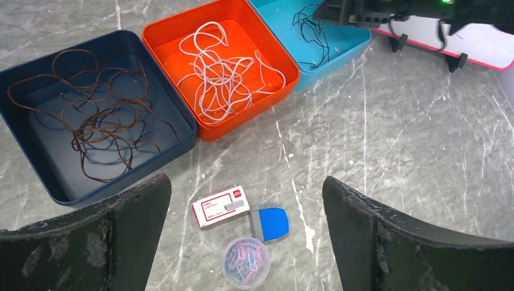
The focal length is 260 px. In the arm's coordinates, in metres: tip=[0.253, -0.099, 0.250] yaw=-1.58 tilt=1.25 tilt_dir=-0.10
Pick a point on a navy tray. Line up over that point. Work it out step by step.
Navy tray: at (42, 136)
Where the gripper would land: (207, 214)
Error right in the picture ≈ -0.224 m
Error up in the picture ≈ 0.093 m
Picture right, in the arm's axes = (cos(yaw), sin(yaw)) = (cos(-1.58), sin(-1.58)) = (-0.009, -1.000)
Picture up, in the arm's axes = (-sin(yaw), cos(yaw)) = (1.000, -0.009)
Move = error right × picture right + error up × picture up = -0.224 × (-0.009, -1.000) + 0.093 × (1.000, -0.009) = (0.095, 0.223) m
Target = tip + move = (0.253, -0.099) + (0.095, 0.223) = (0.348, 0.124) m
Distance to move = √(0.095² + 0.223²) = 0.242 m
Lined up already (within 0.02 m)? 0.242 ≥ 0.02, so no
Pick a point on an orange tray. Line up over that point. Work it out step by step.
Orange tray: at (250, 37)
Where the gripper would land: (207, 214)
Error right in the picture ≈ 0.055 m
Error up in the picture ≈ 0.317 m
Picture right, in the arm's axes = (cos(yaw), sin(yaw)) = (cos(-1.58), sin(-1.58)) = (-0.009, -1.000)
Picture up, in the arm's axes = (-sin(yaw), cos(yaw)) = (1.000, -0.009)
Move = error right × picture right + error up × picture up = 0.055 × (-0.009, -1.000) + 0.317 × (1.000, -0.009) = (0.317, -0.058) m
Target = tip + move = (0.253, -0.099) + (0.317, -0.058) = (0.570, -0.157) m
Distance to move = √(0.317² + (-0.058)²) = 0.322 m
Lined up already (within 0.02 m)? 0.322 ≥ 0.02, so no
